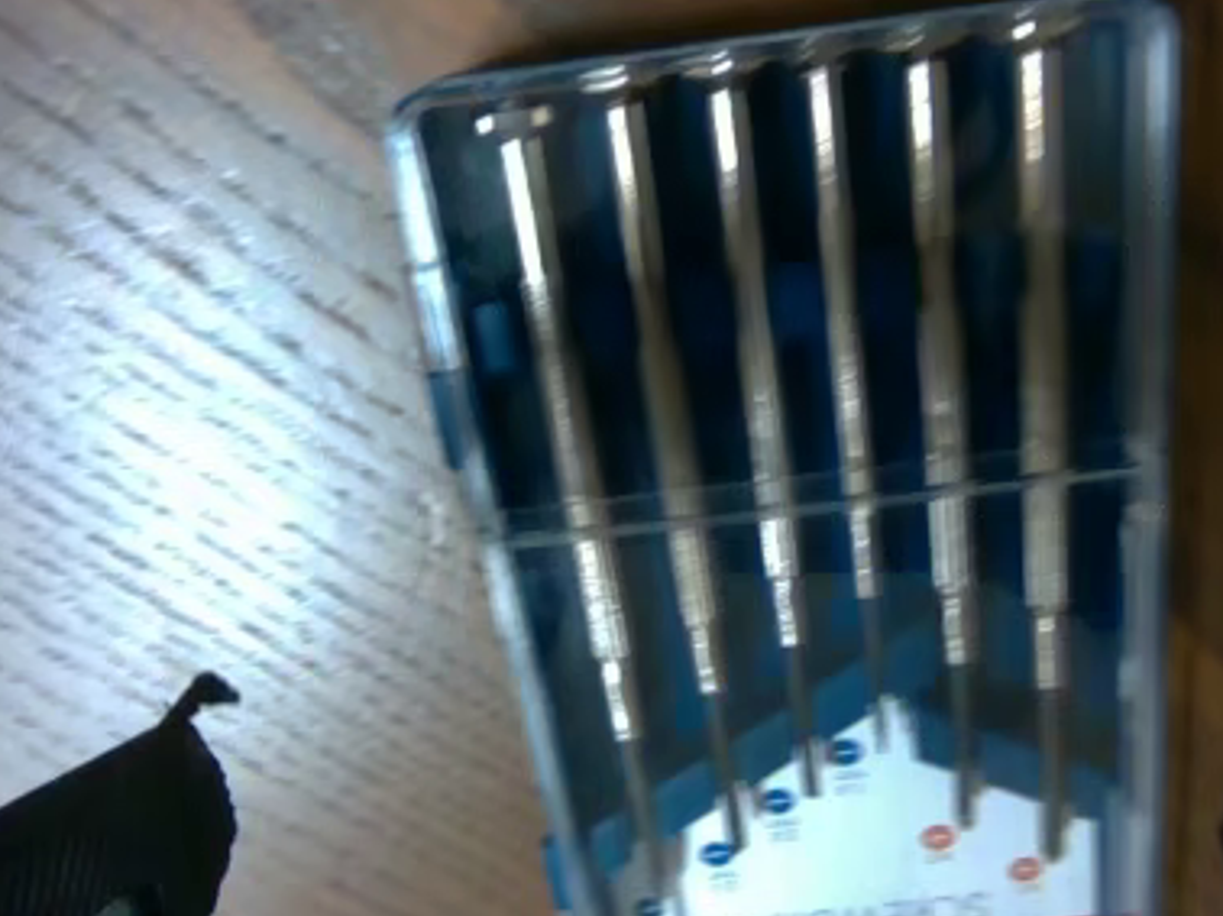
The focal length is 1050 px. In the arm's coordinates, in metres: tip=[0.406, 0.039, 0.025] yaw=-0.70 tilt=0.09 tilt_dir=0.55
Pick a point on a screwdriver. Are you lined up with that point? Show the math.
Screwdriver: at (622, 111)
Spot straight below the gripper: (710, 623)
Offset right in the image ≈ -0.009 m
Offset up in the image ≈ 0.059 m
Image right, in the arm's axes = (cos(yaw), sin(yaw)) = (cos(-0.70), sin(-0.70)) = (0.765, -0.644)
Image up, in the arm's axes = (-sin(yaw), cos(yaw)) = (0.644, 0.765)
Move = offset right × image right + offset up × image up = -0.009 × (0.765, -0.644) + 0.059 × (0.644, 0.765) = (0.031, 0.051) m
New position = tip + move = (0.406, 0.039) + (0.031, 0.051) = (0.437, 0.090) m
Distance to move = √(0.031² + 0.051²) = 0.060 m
Lined up (within 0.02 m)? 0.060 ≥ 0.02, so no
